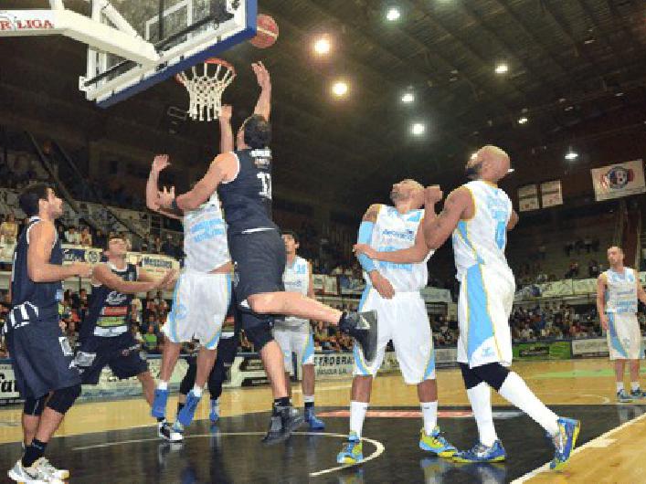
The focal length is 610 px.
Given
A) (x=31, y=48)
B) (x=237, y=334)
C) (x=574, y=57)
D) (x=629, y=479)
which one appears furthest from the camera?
(x=574, y=57)

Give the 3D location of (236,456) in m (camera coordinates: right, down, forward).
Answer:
(-0.72, 1.78, 5.07)

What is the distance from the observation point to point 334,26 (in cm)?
1854

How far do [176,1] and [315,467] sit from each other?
452 centimetres

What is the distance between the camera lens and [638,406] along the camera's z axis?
7263 millimetres

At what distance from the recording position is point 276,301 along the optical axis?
4.23 meters

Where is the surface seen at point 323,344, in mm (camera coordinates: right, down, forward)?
(2, 3586, 21286)

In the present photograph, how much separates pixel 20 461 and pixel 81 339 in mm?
2267

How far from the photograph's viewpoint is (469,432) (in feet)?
19.3

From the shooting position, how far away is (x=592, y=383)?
39.7 ft

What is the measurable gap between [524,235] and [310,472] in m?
34.9

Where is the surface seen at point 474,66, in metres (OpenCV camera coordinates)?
(5.53, -6.41, 22.12)

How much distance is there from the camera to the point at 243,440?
19.7ft

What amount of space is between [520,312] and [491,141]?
9302 mm

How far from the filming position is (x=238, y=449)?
5.42 metres

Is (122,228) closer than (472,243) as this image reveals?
No

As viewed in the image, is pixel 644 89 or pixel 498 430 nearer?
pixel 498 430

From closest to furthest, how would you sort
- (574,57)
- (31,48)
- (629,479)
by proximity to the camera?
1. (629,479)
2. (31,48)
3. (574,57)

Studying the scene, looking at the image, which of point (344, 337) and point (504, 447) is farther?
point (344, 337)

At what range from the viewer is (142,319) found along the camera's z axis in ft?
58.8

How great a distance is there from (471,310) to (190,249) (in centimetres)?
336

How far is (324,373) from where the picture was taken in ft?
62.7

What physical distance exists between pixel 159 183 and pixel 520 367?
15480 millimetres
